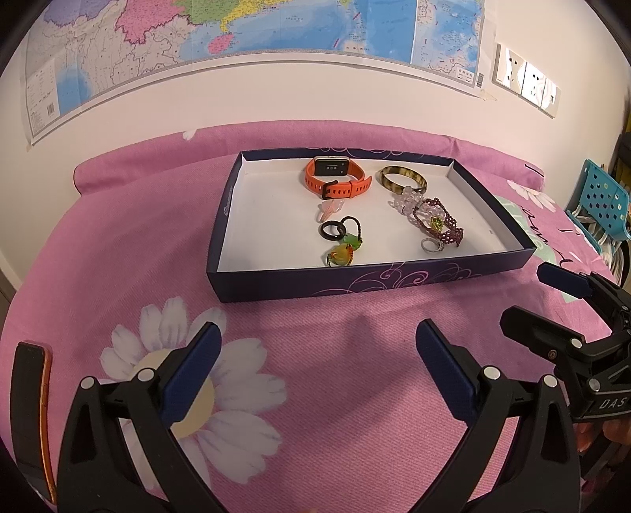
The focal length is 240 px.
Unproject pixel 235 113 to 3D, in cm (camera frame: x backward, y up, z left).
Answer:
(-29.9, 20.9, 12.2)

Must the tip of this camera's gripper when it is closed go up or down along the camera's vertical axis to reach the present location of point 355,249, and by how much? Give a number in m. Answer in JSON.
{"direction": "up", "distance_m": 0.039}

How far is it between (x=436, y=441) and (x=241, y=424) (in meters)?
0.11

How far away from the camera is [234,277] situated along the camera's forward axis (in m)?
0.14

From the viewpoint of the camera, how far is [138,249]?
181 millimetres

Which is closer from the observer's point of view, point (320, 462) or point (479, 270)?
point (320, 462)

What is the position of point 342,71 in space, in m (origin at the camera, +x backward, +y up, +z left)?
(-0.274, 0.263, -0.035)

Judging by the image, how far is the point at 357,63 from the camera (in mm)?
265

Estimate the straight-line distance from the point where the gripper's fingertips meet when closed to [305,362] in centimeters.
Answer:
2.9

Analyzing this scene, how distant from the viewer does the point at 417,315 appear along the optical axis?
157 mm

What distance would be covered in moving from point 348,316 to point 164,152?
351 millimetres

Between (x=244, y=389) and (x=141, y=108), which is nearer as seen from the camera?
(x=244, y=389)

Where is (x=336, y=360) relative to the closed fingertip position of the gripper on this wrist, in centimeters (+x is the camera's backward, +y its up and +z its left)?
(-0.4, -2.8, -1.1)

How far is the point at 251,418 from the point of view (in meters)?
0.10

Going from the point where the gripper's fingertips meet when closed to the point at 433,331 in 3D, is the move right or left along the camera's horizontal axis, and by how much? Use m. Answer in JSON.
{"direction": "right", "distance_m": 0.050}

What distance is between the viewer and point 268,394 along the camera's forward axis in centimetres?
11.6

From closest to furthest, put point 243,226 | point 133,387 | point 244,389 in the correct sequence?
point 133,387 → point 244,389 → point 243,226

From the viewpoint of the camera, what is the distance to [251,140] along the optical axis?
313mm

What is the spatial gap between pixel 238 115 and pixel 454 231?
326mm

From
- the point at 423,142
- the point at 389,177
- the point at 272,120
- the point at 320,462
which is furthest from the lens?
the point at 423,142

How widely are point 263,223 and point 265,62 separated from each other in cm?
24.1

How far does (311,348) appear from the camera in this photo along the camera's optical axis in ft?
0.46

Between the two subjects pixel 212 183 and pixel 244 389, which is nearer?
pixel 244 389

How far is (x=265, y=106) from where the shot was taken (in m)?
0.30

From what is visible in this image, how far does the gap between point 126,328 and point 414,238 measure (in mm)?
252

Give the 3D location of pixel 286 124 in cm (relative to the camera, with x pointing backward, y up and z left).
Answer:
(-31.2, 18.7, 4.5)

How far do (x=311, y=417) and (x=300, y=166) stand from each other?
0.844 feet
